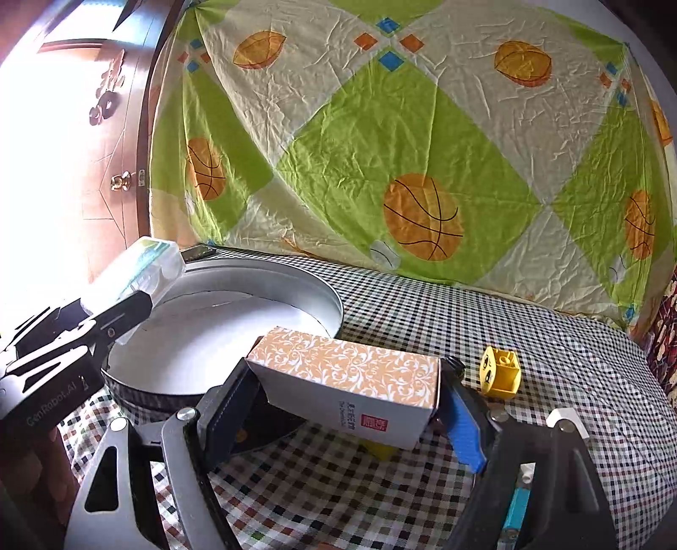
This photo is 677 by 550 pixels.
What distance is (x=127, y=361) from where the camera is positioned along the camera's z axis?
0.198 meters

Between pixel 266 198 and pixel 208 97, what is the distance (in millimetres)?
336

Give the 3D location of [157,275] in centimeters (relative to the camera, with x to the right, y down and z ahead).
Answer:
(-11.7, -1.0, 13.6)

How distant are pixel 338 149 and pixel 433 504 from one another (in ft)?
1.721

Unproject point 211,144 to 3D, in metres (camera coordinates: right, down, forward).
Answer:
(-0.313, -0.355, 0.497)

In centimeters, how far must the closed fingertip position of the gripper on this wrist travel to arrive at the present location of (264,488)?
11.1

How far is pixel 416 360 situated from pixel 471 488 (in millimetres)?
144

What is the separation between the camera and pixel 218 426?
6.7 centimetres

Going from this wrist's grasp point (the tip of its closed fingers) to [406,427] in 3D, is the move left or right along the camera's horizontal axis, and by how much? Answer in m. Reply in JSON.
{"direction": "right", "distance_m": 0.024}

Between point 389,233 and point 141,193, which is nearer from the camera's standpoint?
point 389,233

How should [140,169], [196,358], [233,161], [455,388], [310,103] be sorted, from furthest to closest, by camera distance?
1. [140,169]
2. [233,161]
3. [310,103]
4. [196,358]
5. [455,388]

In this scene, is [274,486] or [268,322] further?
[268,322]

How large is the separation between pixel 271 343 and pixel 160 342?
0.233m

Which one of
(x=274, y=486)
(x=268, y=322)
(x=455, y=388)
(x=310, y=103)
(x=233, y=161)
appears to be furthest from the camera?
(x=233, y=161)

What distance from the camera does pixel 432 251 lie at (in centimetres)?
46.8

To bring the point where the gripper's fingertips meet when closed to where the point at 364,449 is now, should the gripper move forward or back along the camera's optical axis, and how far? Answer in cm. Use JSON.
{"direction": "forward", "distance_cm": 4.5}

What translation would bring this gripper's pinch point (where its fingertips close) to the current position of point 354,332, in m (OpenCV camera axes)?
(0.015, 0.015, 0.199)

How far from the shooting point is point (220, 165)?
0.516 m

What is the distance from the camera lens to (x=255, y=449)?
0.162m

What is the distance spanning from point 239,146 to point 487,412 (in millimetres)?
630

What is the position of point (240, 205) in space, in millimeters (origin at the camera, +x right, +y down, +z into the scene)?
(-235, -200, 552)

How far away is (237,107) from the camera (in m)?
0.448

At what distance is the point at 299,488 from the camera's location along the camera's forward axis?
0.455 feet

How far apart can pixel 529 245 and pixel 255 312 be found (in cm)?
49.4

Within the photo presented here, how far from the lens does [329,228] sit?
52.9cm

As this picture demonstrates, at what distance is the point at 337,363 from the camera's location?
3.83 inches

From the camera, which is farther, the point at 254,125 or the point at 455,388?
the point at 254,125
